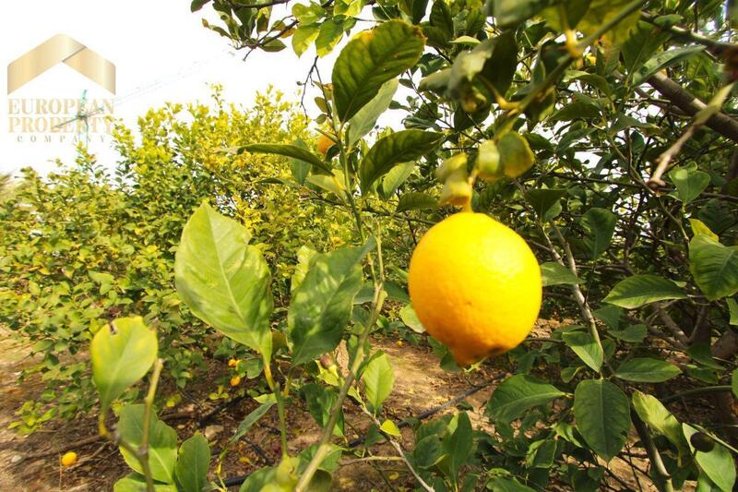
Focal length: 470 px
- true width of the green leaf at (224, 279): 5.4 cm.
- real length of the green leaf at (224, 279): 9.5 cm.
